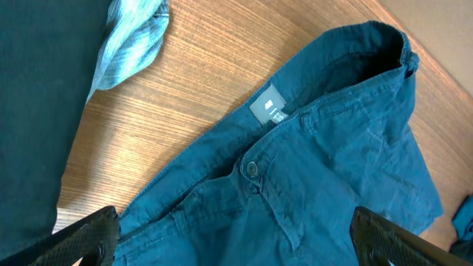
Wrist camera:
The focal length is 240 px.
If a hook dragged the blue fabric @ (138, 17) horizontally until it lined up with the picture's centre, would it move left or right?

Right.

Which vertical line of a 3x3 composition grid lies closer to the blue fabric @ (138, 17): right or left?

Left.

